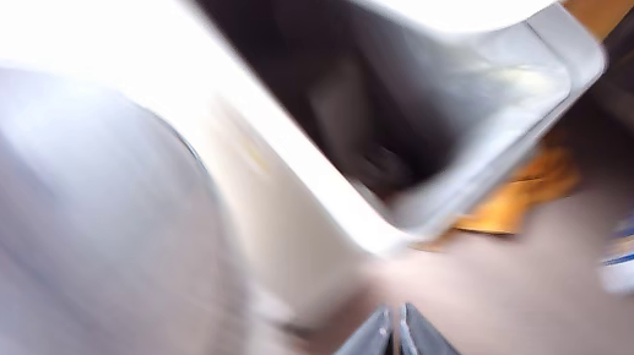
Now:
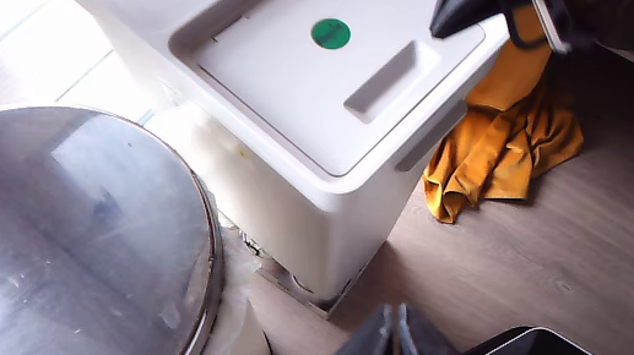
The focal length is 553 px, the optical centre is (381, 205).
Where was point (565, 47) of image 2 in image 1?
moved
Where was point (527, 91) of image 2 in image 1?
hidden
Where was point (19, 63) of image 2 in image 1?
out of view
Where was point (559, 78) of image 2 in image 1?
hidden
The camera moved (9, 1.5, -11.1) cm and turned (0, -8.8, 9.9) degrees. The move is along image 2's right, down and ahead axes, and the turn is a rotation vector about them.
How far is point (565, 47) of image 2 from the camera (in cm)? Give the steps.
Same point in image 1: it moved, so can't triangulate
Depth by eye ≈ 26.4 cm
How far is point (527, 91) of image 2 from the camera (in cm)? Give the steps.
Same point in image 1: hidden, so can't triangulate
Depth by eye ≈ 117.8 cm
